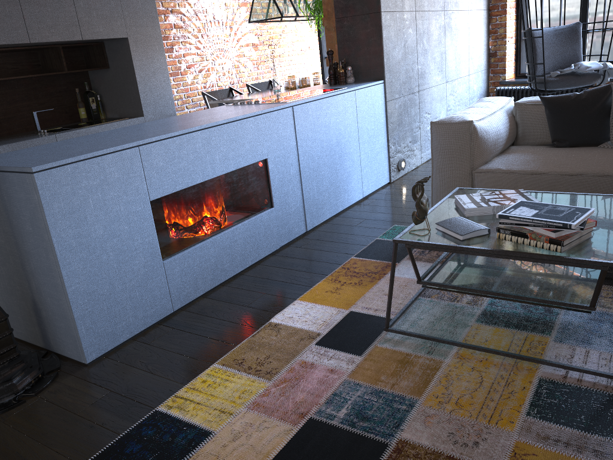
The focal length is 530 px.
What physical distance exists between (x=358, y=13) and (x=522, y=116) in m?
1.51

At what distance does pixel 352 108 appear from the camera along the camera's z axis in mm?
3829

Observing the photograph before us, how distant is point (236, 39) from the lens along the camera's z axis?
7.11 metres

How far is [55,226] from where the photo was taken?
2.02 metres

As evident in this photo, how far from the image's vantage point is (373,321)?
2.27m

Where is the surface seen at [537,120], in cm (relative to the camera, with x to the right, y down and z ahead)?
(152, -74, 349)

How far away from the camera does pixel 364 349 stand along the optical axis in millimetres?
2074

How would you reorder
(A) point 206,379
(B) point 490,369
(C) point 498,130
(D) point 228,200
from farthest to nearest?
1. (C) point 498,130
2. (D) point 228,200
3. (A) point 206,379
4. (B) point 490,369

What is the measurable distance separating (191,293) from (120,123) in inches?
112

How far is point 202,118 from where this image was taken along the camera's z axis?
9.49ft

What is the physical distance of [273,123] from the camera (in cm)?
308

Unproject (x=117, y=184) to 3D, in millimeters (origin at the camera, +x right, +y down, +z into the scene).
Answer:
(-795, -207, 2228)

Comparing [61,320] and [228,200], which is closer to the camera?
[61,320]

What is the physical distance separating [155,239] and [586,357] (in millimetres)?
1814

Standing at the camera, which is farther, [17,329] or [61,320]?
[17,329]

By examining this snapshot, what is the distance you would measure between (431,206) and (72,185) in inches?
84.6

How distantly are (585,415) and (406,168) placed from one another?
3.31 meters

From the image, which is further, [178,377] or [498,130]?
[498,130]

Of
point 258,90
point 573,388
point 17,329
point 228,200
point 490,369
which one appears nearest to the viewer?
point 573,388

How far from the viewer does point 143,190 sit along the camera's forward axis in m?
2.34

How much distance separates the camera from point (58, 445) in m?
1.75

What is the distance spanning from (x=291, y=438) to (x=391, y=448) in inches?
12.0

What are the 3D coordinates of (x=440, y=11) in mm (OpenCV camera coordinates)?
(1273, -2100, 5030)
